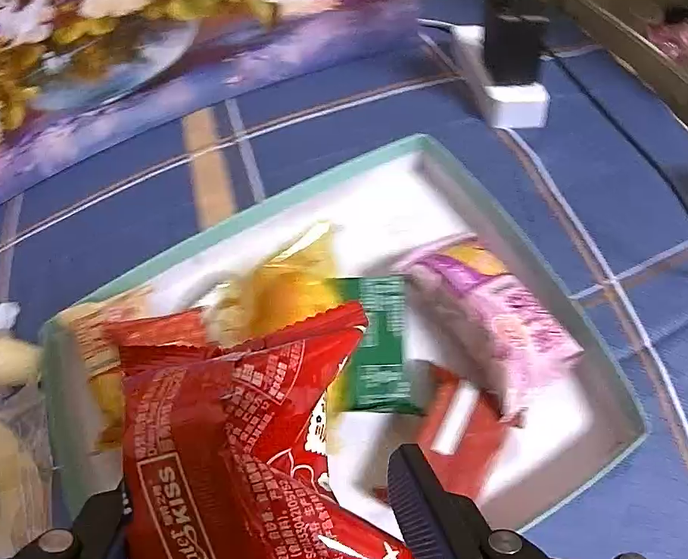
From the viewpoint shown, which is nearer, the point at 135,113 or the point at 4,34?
the point at 4,34

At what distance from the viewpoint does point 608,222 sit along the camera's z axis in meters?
0.289

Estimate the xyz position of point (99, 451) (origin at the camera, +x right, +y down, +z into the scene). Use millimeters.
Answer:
(-136, 96, 222)

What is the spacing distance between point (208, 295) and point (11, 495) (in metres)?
0.167

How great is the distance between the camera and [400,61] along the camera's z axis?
1.314 feet

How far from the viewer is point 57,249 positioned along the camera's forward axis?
33.7 centimetres

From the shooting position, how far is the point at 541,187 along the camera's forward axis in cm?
30.9

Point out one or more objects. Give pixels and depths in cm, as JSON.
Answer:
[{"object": "purple packet", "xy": [508, 316], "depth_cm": 21.8}, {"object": "red snack bag", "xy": [258, 467], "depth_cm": 8.3}, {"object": "green packet", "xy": [377, 359], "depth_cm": 22.6}]

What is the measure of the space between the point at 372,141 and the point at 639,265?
0.705 feet

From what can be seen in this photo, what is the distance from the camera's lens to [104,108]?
365 mm

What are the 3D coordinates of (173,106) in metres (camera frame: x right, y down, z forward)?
(-0.151, -0.164, 0.389)

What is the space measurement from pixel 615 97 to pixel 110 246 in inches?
18.08

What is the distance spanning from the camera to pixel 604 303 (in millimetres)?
260

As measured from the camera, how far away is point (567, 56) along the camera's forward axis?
390 millimetres

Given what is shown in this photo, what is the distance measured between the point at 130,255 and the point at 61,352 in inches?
3.58

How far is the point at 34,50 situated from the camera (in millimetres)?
301

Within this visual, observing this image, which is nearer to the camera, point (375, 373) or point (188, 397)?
point (188, 397)

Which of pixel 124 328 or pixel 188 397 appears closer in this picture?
pixel 188 397
